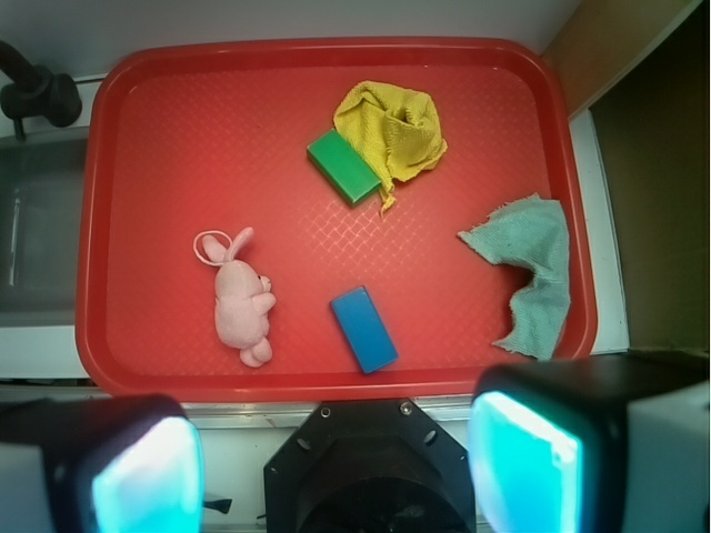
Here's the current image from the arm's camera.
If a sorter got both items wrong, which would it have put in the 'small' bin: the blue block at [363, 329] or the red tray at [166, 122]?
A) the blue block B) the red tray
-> B
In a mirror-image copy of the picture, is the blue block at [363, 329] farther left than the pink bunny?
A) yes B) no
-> A
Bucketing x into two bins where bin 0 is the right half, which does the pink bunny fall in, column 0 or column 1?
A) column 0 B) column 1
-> B
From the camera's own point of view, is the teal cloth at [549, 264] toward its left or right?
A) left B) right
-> B
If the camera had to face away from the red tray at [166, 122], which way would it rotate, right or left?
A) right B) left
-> A
